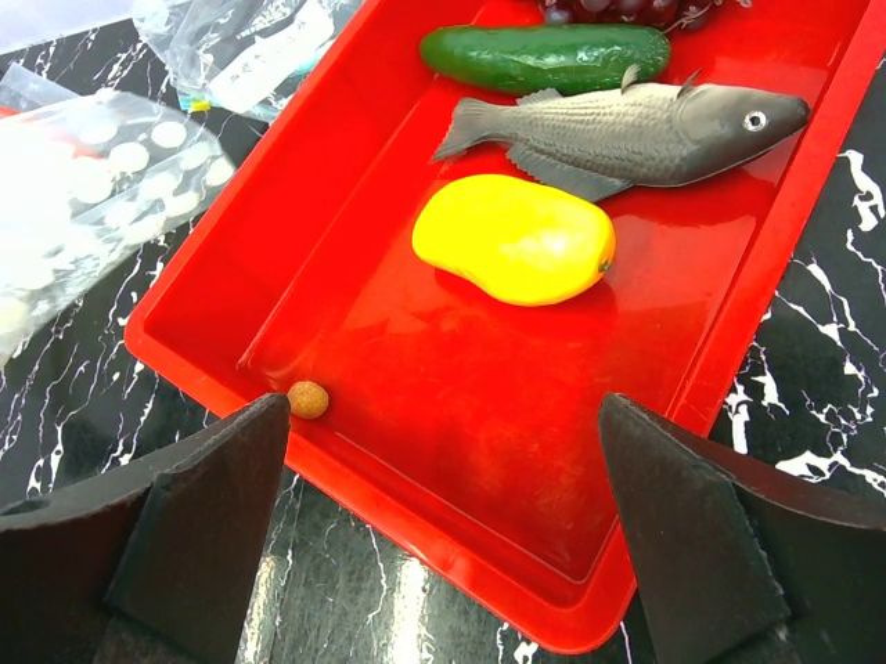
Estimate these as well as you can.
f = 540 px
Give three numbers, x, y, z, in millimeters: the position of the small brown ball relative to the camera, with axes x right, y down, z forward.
-81, 36, 314

